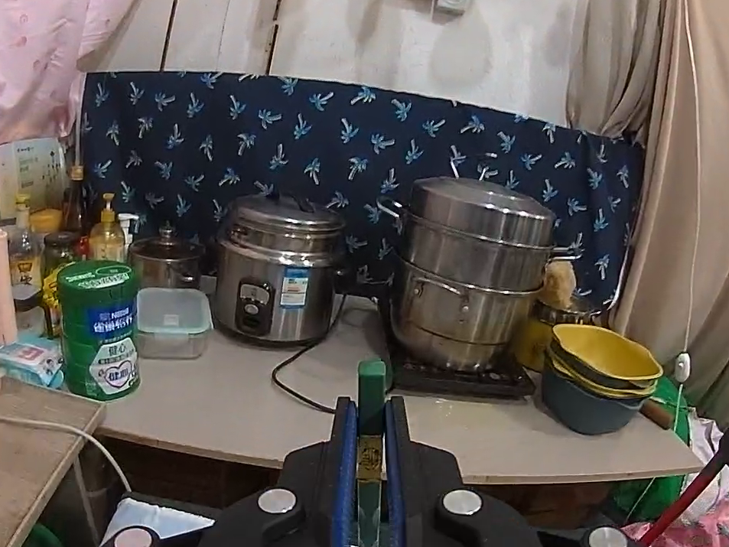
Sorting detections by x descending, would the steel steamer pot at (x=476, y=241) come after or before an object sitting exactly at the image centre? -> before
Is the steel steamer pot at (x=476, y=241) neither left of the centre nor in the exact middle of the photo? -> yes
